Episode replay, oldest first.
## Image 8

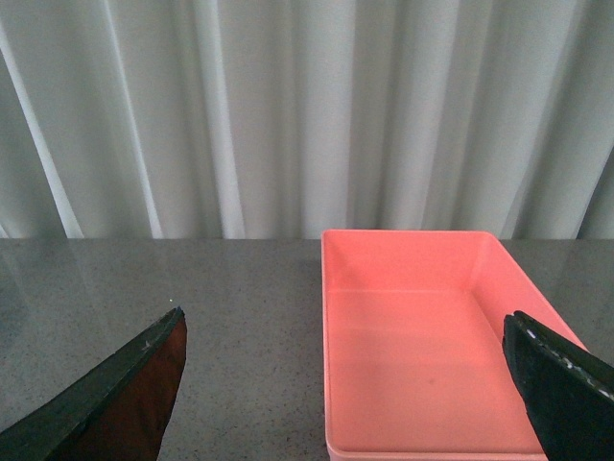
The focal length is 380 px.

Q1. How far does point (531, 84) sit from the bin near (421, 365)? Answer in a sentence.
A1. The distance separating the bin near (421, 365) and point (531, 84) is roughly 44.1 cm.

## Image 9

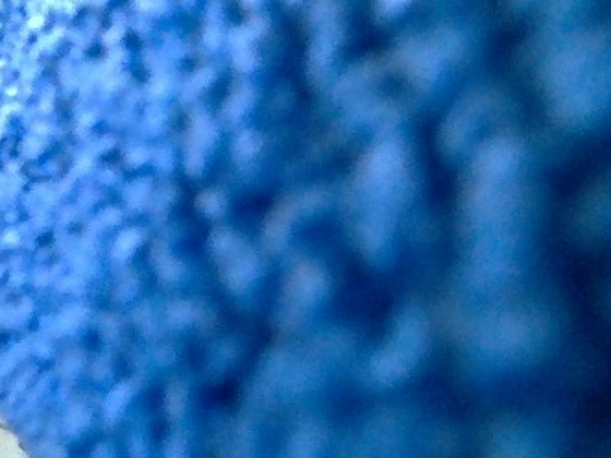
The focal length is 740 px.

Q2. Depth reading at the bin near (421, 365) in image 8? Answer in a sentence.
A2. By my estimate, the bin near (421, 365) in image 8 is 44.2 cm from the camera.

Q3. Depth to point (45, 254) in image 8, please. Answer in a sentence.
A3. The z-distance from the camera to point (45, 254) in image 8 is 67.0 cm.

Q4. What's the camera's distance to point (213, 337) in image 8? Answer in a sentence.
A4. Relative to the camera, point (213, 337) in image 8 sits at a depth of 49.2 cm.

